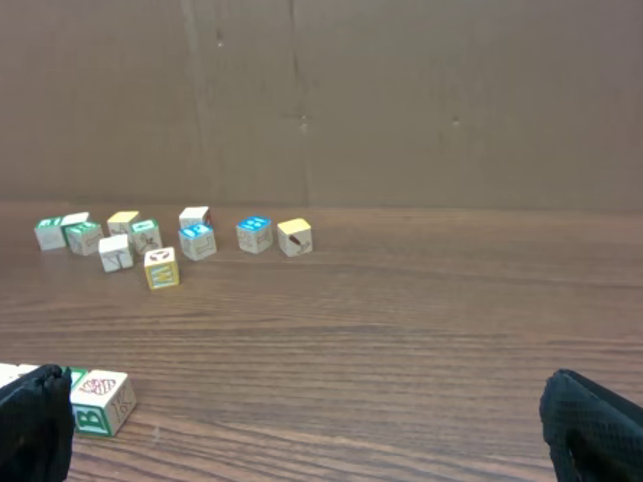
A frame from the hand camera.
- Please give the three-axis offset from the jaws to the small cube @ (101, 396).
- Left by 5.8 inches, then down by 6.6 inches, then forward by 6.4 inches
